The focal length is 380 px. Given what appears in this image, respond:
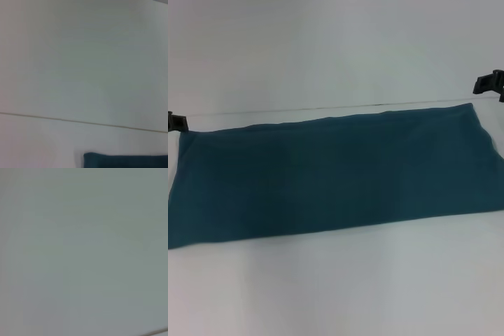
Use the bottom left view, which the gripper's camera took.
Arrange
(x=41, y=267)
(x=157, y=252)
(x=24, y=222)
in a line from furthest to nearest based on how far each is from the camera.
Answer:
1. (x=24, y=222)
2. (x=41, y=267)
3. (x=157, y=252)

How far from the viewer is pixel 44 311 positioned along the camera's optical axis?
39.9 centimetres

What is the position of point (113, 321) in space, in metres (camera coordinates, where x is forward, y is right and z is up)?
(0.355, 0.028, -0.065)

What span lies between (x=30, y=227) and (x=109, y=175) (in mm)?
125

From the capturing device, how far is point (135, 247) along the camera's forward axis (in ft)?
1.319

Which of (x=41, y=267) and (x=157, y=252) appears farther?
(x=41, y=267)

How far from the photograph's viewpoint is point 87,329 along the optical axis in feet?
1.189

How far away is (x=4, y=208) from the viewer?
1.819 feet

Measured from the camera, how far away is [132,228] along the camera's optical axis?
42.2 centimetres

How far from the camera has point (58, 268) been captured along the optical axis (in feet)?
1.413

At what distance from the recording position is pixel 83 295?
390mm

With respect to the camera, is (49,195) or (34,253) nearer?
(34,253)

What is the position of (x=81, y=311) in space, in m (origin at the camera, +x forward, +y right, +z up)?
(0.379, -0.002, -0.059)

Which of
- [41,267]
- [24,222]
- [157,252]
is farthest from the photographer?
[24,222]

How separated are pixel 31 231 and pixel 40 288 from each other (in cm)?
9.9

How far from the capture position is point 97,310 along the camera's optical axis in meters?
0.371

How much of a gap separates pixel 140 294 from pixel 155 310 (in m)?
0.024

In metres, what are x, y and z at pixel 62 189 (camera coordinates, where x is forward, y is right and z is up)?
(0.526, -0.030, 0.087)

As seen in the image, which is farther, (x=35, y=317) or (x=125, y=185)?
(x=125, y=185)

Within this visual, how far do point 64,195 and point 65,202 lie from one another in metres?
0.018

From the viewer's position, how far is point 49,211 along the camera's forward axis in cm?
50.5

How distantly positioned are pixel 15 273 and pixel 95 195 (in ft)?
0.464

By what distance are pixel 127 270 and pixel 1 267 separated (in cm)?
16.8
